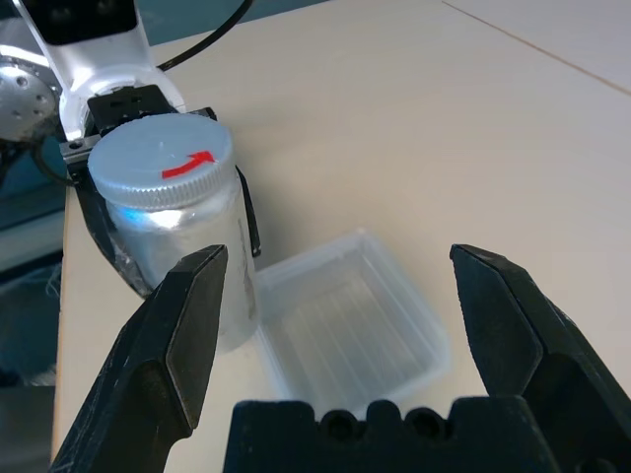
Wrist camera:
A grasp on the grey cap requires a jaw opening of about 5 centimetres.
